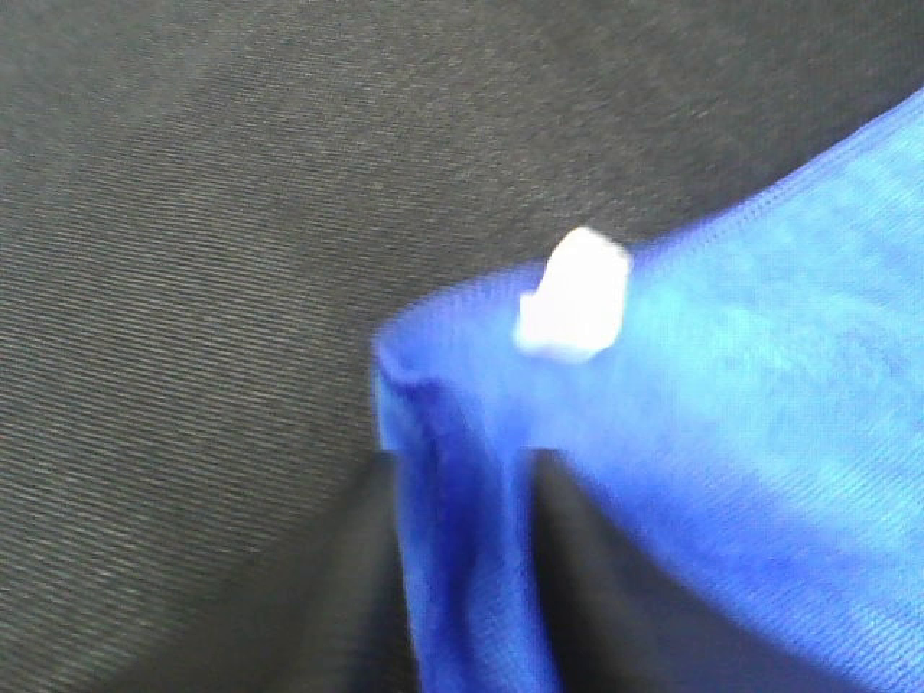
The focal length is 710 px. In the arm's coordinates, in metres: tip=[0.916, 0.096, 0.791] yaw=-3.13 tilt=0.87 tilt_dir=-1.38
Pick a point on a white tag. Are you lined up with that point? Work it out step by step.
White tag: at (576, 296)
Going straight down, the gripper lands at: (500, 556)
Offset right in the image ≈ 0.023 m
Offset up in the image ≈ 0.056 m
Image right, in the arm's axes = (cos(yaw), sin(yaw)) = (cos(-3.13), sin(-3.13)) = (-1.000, -0.012)
Image up, in the arm's axes = (-sin(yaw), cos(yaw)) = (0.012, -1.000)
Move = offset right × image right + offset up × image up = 0.023 × (-1.000, -0.012) + 0.056 × (0.012, -1.000) = (-0.022, -0.056) m
Goal = tip + move = (0.916, 0.096) + (-0.022, -0.056) = (0.894, 0.040) m
Distance to move = √((-0.022)² + (-0.056)²) = 0.060 m
Lined up (within 0.02 m)? 0.060 ≥ 0.02, so no
